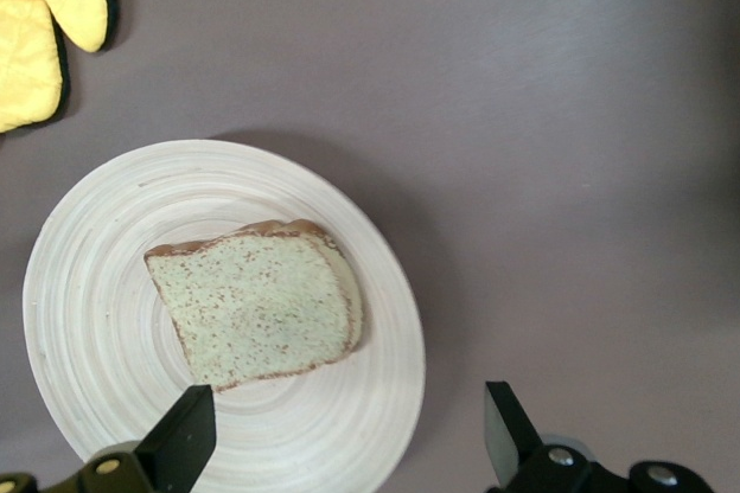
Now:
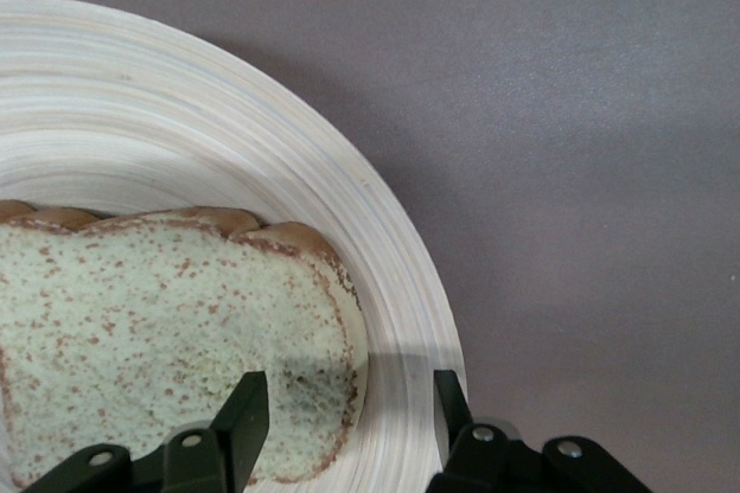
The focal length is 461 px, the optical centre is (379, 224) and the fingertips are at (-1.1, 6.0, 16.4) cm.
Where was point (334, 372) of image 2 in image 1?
[335, 293]
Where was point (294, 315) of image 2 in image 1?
[307, 267]
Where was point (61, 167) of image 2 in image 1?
[179, 222]
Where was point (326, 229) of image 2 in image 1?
[314, 219]
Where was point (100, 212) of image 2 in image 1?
[203, 240]
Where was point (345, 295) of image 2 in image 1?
[330, 251]
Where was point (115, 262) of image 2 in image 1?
[216, 262]
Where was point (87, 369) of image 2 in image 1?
[216, 322]
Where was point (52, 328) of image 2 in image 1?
[195, 304]
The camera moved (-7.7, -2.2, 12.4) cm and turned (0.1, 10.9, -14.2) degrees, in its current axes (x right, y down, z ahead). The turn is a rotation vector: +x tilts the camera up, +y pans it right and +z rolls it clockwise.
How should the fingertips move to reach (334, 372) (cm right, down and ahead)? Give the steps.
Match in image 1: (335, 293)
Lens distortion: small
Corrected for the turn = (335, 293) rotated by (-0.1, -10.9, 14.2) degrees = (228, 272)
Parallax in x = 228 − 334 = -106 px
Pixels from centre = 228 − 379 = -151 px
Depth = (focal length × move right − pixels from centre × move ahead) / parallax = (461 × (-7.7) − (-151) × 12.4) / (-106) = (-3549.7 − (-1872.4)) / (-106) = -1677.3 / (-106) = 15.8 cm
Right of the camera = (x − centre x) × depth / focal length = (334 − 379) × 15.8 / 461 = -1.5 cm
Down from the camera = (y − centre y) × depth / focal length = (372 − 224) × 15.8 / 461 = 5.1 cm
Offset = (right, down, depth) − fingertips = (-1.5, 5.1, 15.8) − (-1.1, 6.0, 16.4) = (-0.4, -0.9, -0.6) cm
Between the fingers? yes
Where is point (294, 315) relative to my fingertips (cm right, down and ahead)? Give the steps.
Match in image 1: (307, 267)
Lens distortion: small
Corrected for the turn = (307, 267) rotated by (-0.1, -10.9, 14.2) degrees = (205, 239)
Parallax in x = 205 − 294 = -89 px
Pixels from centre = 205 − 379 = -174 px
Depth = (focal length × move right − pixels from centre × move ahead) / parallax = (461 × (-7.7) − (-174) × 12.4) / (-89) = (-3549.7 − (-2157.6)) / (-89) = -1392.1 / (-89) = 15.6 cm
Right of the camera = (x − centre x) × depth / focal length = (294 − 379) × 15.6 / 461 = -2.9 cm
Down from the camera = (y − centre y) × depth / focal length = (315 − 224) × 15.6 / 461 = 3.1 cm
Offset = (right, down, depth) − fingertips = (-2.9, 3.1, 15.6) − (-1.1, 6.0, 16.4) = (-1.8, -2.9, -0.8) cm
Between the fingers? no
